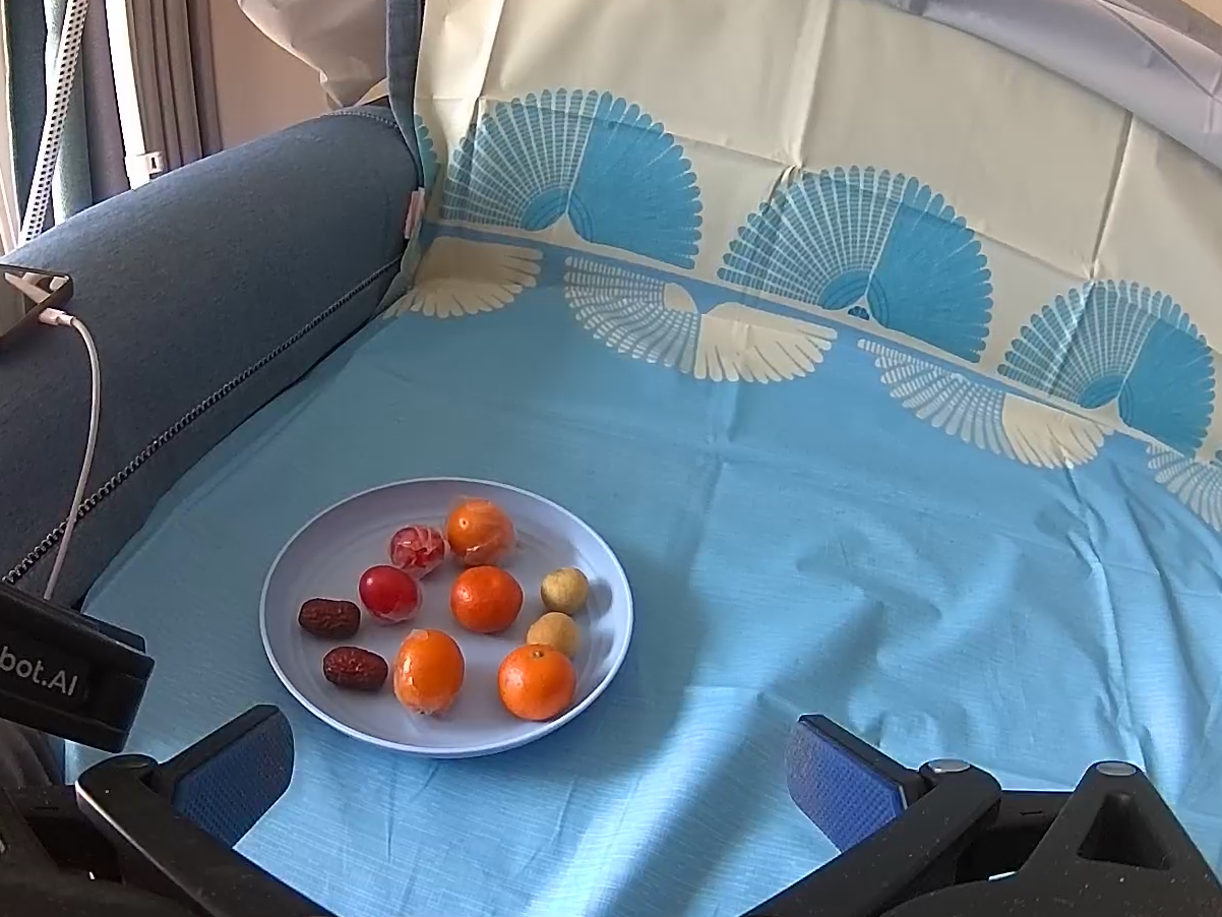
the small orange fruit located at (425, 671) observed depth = 36cm.
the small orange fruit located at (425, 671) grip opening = 4cm.
